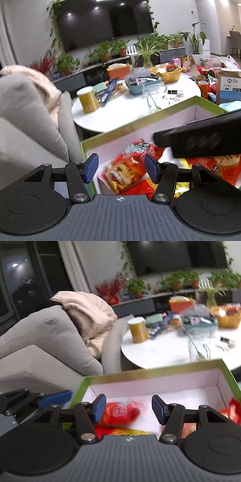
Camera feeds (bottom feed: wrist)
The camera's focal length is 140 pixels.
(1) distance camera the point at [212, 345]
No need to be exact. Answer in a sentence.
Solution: The distance between the lens and the point at [212, 345] is 488 mm.
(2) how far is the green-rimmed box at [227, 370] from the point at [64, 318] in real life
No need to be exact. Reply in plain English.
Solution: Straight-line distance, the point at [64, 318] to the green-rimmed box at [227, 370]: 388 mm.
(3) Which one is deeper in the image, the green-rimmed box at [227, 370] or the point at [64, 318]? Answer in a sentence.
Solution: Between the point at [64, 318] and the green-rimmed box at [227, 370], the greater distance from the camera belongs to the point at [64, 318].
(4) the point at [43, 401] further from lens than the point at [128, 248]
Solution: nope
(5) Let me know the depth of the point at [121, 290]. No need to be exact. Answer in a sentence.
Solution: From where the picture was taken, the point at [121, 290] is about 2010 mm away.
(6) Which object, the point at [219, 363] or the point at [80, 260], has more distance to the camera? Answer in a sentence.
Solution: Of the point at [219, 363] and the point at [80, 260], the one farther from the camera is the point at [80, 260].
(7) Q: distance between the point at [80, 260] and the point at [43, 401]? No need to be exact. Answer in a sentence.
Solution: A string stretched from the point at [80, 260] to the point at [43, 401] would measure 2313 mm.
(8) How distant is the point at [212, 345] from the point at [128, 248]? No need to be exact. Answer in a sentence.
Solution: In the real scene, the point at [128, 248] and the point at [212, 345] are separated by 2036 mm, point to point.
